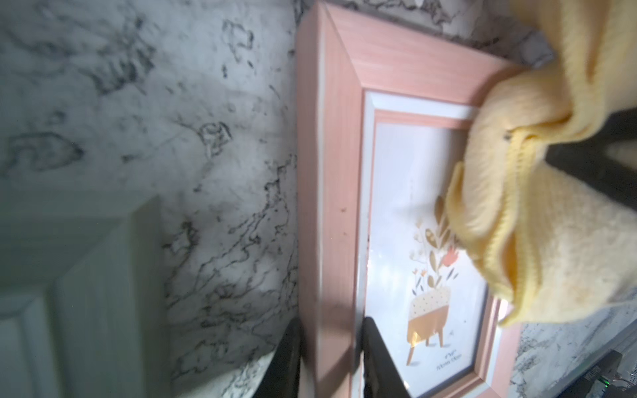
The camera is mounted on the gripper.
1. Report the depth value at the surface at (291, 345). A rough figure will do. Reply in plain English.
The surface at (291, 345) appears at a camera distance of 70 mm.
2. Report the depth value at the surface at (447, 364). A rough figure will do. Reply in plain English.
The surface at (447, 364) appears at a camera distance of 130 mm.
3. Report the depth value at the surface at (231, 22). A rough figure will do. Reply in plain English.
The surface at (231, 22) appears at a camera distance of 63 mm.
